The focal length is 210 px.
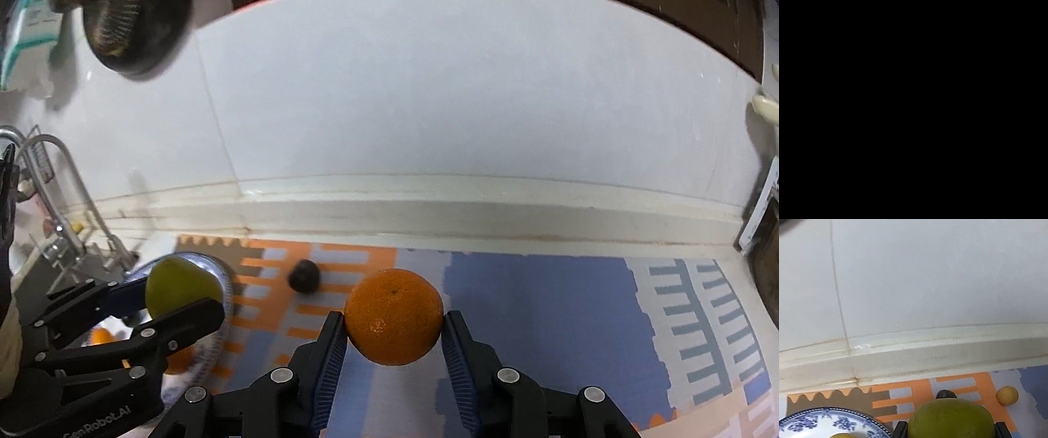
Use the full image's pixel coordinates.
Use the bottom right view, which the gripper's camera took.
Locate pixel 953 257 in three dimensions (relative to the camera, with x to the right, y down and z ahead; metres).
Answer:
(0.045, -0.088, 0.240)

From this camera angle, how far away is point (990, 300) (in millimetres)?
275

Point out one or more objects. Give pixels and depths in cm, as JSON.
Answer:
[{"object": "plate", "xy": [795, 424], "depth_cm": 20.6}]

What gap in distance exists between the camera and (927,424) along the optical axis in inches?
3.44

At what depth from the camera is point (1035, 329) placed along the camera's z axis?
0.304 m

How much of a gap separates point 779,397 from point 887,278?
0.759 ft

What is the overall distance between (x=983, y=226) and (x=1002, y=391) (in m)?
0.207

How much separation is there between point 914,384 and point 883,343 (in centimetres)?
7.0

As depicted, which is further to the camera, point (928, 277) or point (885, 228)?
point (928, 277)

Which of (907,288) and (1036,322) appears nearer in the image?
(907,288)

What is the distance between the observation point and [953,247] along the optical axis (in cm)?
23.4

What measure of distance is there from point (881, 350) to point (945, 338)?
0.092m

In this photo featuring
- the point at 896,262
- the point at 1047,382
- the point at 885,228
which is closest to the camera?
the point at 885,228

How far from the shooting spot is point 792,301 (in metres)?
0.235

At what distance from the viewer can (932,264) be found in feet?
0.794

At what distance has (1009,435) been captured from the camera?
0.082 metres

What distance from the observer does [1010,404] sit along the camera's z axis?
0.730ft

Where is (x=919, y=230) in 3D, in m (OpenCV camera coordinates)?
(0.002, -0.113, 0.220)
